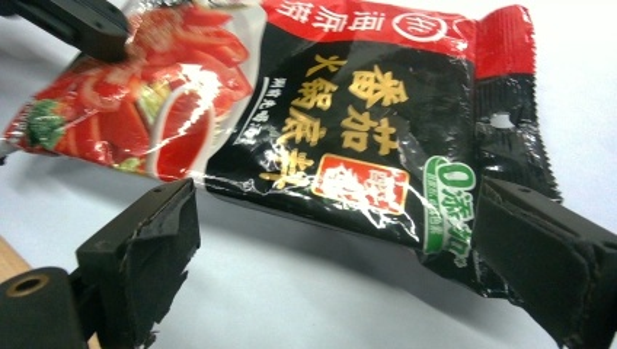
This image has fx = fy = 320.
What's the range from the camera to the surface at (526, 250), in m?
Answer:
About 0.072 m
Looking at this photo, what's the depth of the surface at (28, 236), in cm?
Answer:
About 14.6 cm
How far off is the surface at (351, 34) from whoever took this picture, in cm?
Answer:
About 16.1 cm
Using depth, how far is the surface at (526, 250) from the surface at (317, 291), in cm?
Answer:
About 8.1 cm
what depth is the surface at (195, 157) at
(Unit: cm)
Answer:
About 12.4 cm
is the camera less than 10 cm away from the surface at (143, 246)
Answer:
Yes
